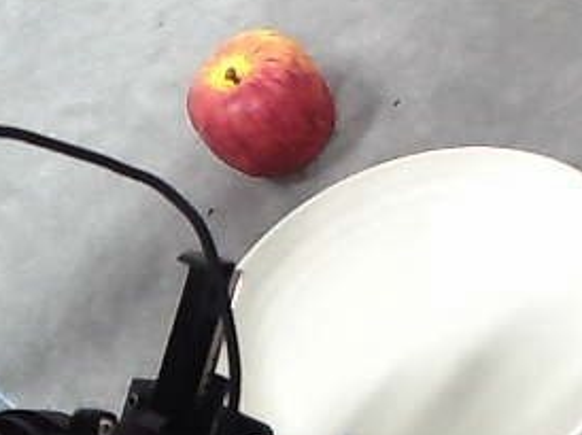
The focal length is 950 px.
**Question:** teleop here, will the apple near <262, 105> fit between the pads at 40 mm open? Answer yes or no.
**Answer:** no

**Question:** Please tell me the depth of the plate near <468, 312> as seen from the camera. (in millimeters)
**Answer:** It's 440 mm away.

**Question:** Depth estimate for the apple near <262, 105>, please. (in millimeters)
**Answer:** The camera is 485 mm from the apple near <262, 105>.

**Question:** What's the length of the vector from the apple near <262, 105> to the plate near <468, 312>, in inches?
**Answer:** It comes to 5.9 in.

